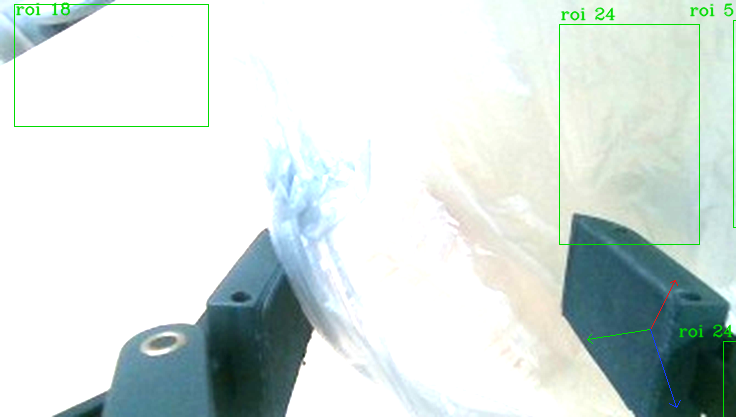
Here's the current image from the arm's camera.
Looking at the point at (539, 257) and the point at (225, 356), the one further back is the point at (539, 257).
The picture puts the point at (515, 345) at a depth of 15.2 cm.
